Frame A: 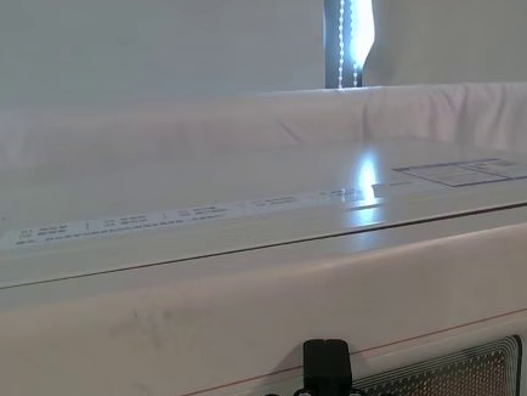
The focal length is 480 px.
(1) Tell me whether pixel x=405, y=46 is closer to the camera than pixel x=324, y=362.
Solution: No
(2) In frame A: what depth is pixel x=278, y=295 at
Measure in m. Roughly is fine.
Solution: 0.17 m
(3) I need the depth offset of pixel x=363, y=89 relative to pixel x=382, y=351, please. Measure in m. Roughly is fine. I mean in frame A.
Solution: 0.35 m
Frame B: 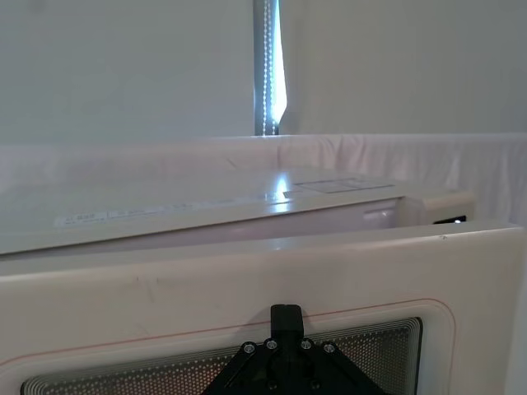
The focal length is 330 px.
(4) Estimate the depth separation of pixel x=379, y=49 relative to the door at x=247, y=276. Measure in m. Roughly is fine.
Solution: 0.72 m
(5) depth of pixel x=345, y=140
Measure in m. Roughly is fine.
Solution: 0.66 m
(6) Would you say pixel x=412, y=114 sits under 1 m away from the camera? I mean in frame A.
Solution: Yes
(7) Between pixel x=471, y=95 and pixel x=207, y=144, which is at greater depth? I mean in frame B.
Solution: Pixel x=471, y=95
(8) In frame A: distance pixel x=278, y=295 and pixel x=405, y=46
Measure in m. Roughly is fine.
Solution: 0.70 m
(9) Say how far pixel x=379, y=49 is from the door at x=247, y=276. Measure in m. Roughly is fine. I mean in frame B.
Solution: 0.90 m
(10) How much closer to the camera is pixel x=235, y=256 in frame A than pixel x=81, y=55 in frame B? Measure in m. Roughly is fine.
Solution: 0.45 m
